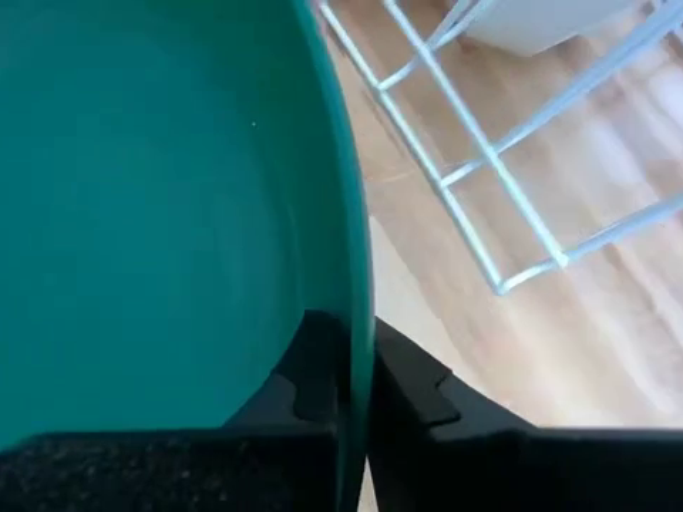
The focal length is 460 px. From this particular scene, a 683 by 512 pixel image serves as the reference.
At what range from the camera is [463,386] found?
0.07m

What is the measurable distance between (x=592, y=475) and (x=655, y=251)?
0.34 meters

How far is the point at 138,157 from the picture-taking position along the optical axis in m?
0.14

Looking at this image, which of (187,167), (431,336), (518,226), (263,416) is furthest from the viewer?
(518,226)

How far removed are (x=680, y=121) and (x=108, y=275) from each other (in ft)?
1.32

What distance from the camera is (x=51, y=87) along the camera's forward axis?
5.58 inches

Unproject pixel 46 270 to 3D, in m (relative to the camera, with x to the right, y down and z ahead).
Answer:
(-0.095, 0.005, 0.141)

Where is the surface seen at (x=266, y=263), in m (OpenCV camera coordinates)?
(-0.021, 0.002, 0.125)

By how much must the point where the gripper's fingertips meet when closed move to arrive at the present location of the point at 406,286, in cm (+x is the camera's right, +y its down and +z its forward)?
(3.2, -0.2, 14.8)

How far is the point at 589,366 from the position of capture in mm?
277

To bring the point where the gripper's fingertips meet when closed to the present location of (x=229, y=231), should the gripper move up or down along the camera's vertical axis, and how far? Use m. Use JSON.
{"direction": "up", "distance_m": 0.026}

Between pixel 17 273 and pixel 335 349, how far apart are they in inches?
4.69

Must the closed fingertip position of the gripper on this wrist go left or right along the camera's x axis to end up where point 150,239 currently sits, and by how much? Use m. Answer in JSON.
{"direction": "left", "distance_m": 0.062}

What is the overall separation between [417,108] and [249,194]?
0.19m

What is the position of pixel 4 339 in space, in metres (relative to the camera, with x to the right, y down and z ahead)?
(-0.108, 0.027, 0.140)

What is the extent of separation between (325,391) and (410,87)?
261mm

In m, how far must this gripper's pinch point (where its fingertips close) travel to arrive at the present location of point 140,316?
0.07

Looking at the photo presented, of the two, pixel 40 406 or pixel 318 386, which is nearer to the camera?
pixel 318 386

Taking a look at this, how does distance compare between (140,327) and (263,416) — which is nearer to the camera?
(263,416)

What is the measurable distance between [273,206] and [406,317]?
148 millimetres

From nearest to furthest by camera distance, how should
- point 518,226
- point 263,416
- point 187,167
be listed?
point 263,416 < point 187,167 < point 518,226

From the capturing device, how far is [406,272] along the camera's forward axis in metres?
0.26

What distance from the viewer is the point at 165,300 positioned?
0.446ft

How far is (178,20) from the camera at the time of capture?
126 mm

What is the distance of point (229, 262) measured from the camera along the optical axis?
0.13 m

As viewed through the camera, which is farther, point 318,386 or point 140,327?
point 140,327

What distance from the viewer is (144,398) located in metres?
0.13
